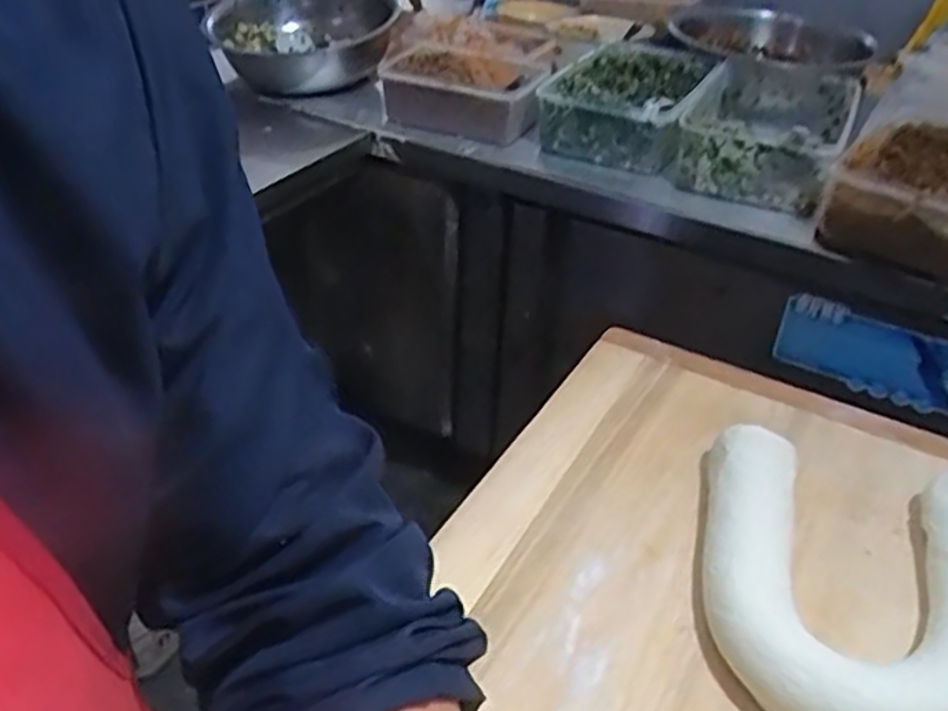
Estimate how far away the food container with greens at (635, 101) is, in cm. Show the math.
Edges: (536, 94), (698, 94)
True size ≈ 26.5 cm
Size in pixels = 698 - 536 = 162 px
Focal length ≈ 830 px
Depth = focal length * true size / size in pixels = 830 * 26.5 / 162 = 135.8 cm
